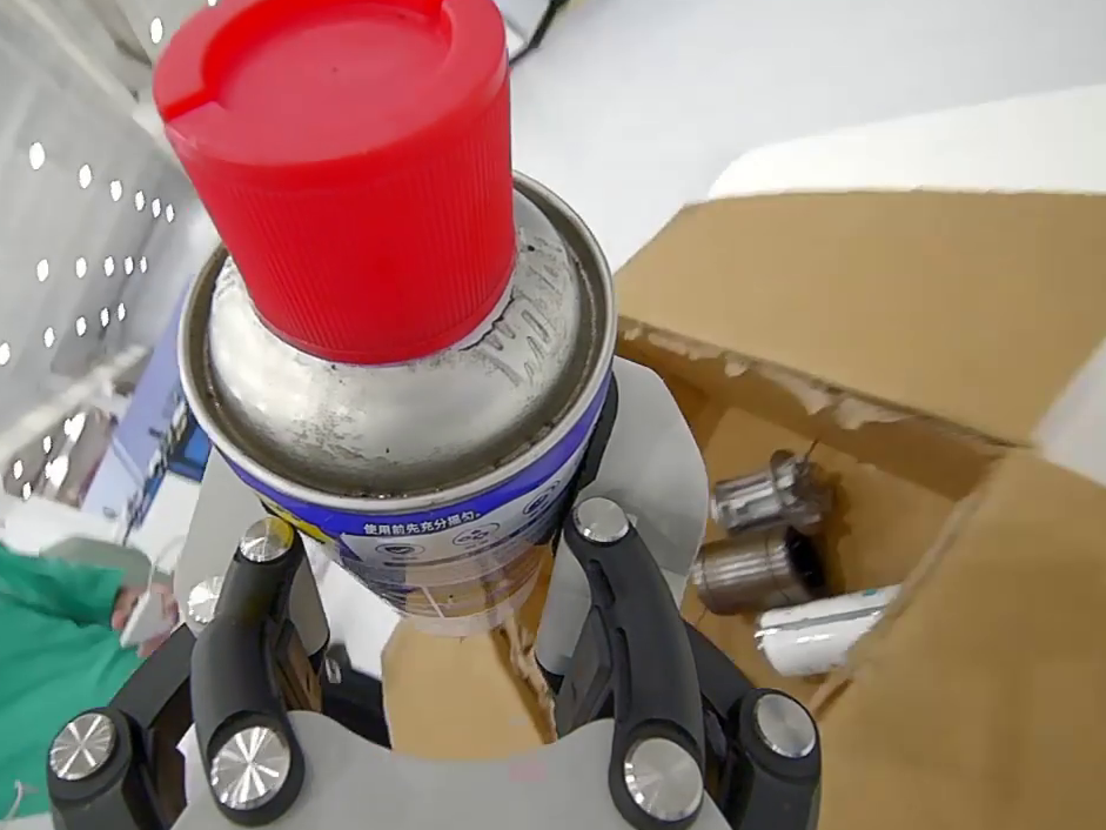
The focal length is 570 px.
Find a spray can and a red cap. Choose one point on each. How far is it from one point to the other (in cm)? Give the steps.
Spray can: pixel (396, 329), depth: about 6.3 cm
Red cap: pixel (334, 109), depth: about 4.9 cm
Offset in the image plane: about 1.8 cm
Depth offset = 6.3 - 4.9 = 1.4 cm
Total distance = sqrt(offset in the image plane^2 + depth offset^2) = sqrt(1.8^2 + 1.4^2) = 2.3 cm
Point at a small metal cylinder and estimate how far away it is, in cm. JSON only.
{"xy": [772, 567], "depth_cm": 33.9}
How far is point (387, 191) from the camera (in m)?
0.049
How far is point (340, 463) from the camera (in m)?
0.072
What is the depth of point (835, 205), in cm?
28.7
